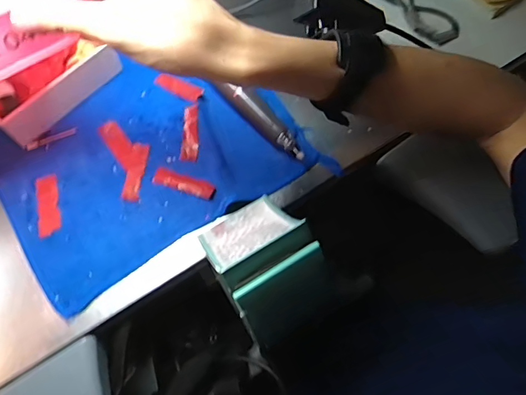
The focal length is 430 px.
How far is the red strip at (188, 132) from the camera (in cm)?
42.4
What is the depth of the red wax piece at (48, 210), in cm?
39.8
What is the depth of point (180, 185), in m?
0.403
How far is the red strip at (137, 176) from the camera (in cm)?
41.1
